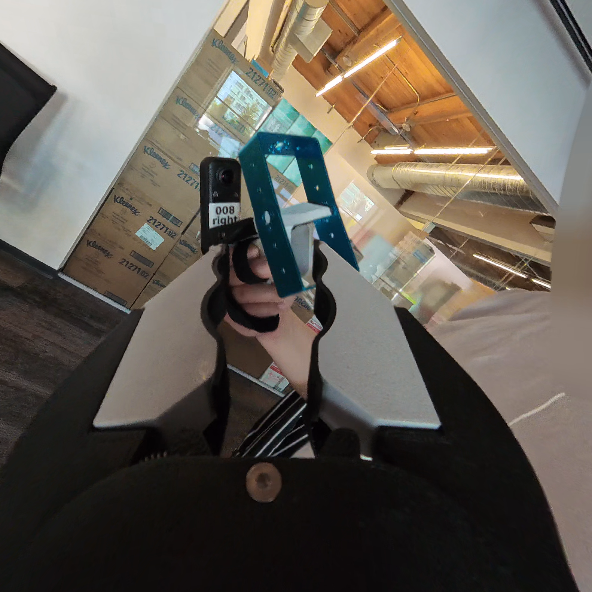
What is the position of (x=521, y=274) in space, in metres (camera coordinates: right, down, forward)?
(2.883, -0.309, 4.155)

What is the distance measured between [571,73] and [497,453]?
277.9cm

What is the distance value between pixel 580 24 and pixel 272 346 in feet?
8.634

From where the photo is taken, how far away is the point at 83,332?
1.627 m

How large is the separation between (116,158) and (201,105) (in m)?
0.550

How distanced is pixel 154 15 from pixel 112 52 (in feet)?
0.888

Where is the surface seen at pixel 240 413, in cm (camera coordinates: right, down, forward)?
(-38.5, 76.4, 204.7)

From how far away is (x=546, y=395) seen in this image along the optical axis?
10.76 inches

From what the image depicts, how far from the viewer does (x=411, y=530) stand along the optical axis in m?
0.049

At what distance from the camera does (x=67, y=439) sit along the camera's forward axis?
59 millimetres

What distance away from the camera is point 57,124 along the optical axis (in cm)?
139.9

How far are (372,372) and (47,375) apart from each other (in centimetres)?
171.7

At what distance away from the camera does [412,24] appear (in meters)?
1.594

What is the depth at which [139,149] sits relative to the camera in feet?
5.207

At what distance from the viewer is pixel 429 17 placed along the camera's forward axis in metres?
1.548

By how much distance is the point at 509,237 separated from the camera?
3608 millimetres

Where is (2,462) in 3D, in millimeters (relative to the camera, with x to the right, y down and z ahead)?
(-999, 557, 990)
